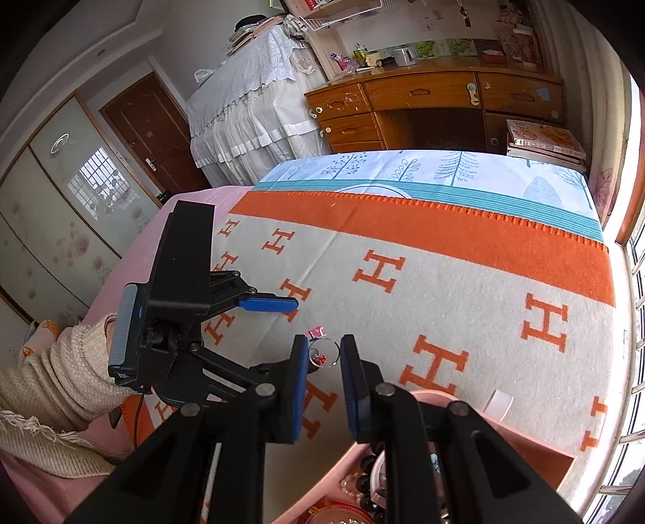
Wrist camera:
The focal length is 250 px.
(1) 97 mm: is the spot at x=507, y=342 farther than that from the camera?
Solution: yes
(2) The spot at x=384, y=136: more than 470 mm from the lens or not?
Solution: yes
(3) Quick check: how far is the spot at x=384, y=136 from the spot at x=389, y=393, in millimeters? Reply in plain English.
Solution: A straight line from the spot at x=384, y=136 to the spot at x=389, y=393 would be 1205 mm long.
(4) what's the gap in depth from the spot at x=389, y=393 to the spot at x=292, y=137
(Unit: millimeters) Reply in plain English.
Solution: Along the optical axis, the spot at x=292, y=137 is offset behind the spot at x=389, y=393 by 1117 mm.
(5) Quick one: depth of the spot at x=228, y=122, in millimeters? Reply in plain English.
Solution: The camera depth at the spot at x=228, y=122 is 1381 mm.
(6) At what distance from the camera does the spot at x=236, y=179 appear, in millimeters? Reply in plain English.
Solution: In this image, the depth of the spot at x=236, y=179 is roughly 1781 mm.
(7) Report the depth value at the spot at x=227, y=349. (Unit: millimeters) Reply in plain English.
Solution: Along the camera's viewing axis, the spot at x=227, y=349 is 271 mm out.
(8) Estimate the distance that separates the spot at x=236, y=179 and the spot at x=227, y=349. (Unit: millimeters) Reply in plain English.
Solution: distance from the spot at x=236, y=179 to the spot at x=227, y=349 is roughly 1838 mm
